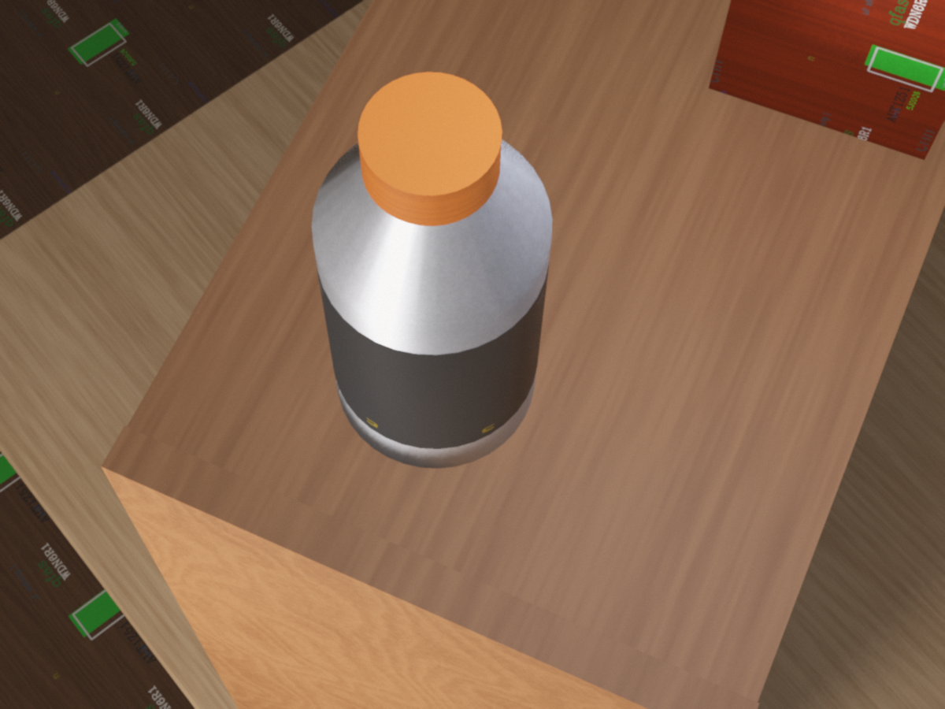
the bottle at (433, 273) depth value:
355 mm.
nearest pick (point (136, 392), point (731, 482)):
Point (731, 482).
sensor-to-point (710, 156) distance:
485 mm.
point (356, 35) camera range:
501 mm.
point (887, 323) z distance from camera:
463 mm.
